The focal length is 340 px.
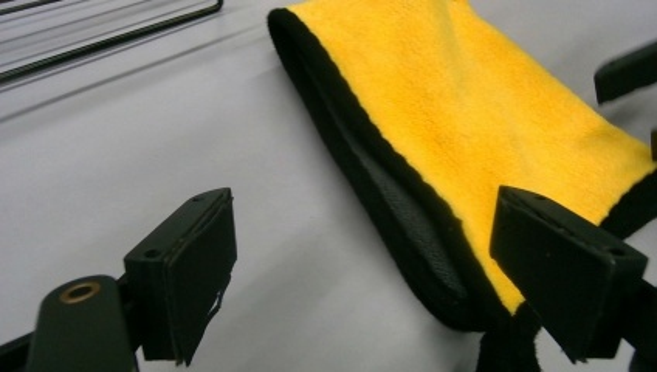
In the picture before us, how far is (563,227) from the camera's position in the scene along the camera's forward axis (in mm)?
73

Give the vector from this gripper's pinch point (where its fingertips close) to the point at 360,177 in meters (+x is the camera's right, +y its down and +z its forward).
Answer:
(0.006, -0.012, 0.052)

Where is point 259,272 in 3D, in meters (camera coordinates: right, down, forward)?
(-0.030, 0.036, 0.143)

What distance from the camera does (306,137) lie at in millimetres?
182

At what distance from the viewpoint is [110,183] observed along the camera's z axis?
0.154 m

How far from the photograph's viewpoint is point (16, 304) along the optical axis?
0.125 meters

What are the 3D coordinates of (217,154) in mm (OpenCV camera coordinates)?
(-56, -16, 170)

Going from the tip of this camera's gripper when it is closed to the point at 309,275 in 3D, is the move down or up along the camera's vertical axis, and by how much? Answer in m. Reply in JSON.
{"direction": "down", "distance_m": 0.031}

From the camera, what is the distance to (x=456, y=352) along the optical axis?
0.447 ft

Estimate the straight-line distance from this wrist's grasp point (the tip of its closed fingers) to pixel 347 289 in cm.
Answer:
4.8

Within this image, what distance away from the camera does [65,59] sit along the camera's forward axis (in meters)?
0.186

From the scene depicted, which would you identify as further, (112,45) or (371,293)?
(112,45)

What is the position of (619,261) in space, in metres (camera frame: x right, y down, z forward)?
(0.053, 0.014, 0.061)

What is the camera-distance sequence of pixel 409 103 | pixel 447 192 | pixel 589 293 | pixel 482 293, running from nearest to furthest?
1. pixel 589 293
2. pixel 482 293
3. pixel 447 192
4. pixel 409 103

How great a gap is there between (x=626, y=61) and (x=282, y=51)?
0.193 meters

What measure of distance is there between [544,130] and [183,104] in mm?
203

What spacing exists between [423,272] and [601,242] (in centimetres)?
8.5

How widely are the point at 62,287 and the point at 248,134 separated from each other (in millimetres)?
125

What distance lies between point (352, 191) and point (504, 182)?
0.077 meters

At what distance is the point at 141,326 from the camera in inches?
2.59

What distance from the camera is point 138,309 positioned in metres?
0.065

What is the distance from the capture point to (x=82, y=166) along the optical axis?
0.514 ft

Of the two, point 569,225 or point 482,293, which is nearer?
point 569,225

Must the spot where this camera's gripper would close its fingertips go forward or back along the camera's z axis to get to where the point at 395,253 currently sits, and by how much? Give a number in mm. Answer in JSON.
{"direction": "forward", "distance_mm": 39}

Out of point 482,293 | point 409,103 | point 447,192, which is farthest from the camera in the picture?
point 409,103

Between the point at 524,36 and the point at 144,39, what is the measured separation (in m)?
0.272

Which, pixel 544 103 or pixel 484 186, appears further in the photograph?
pixel 544 103
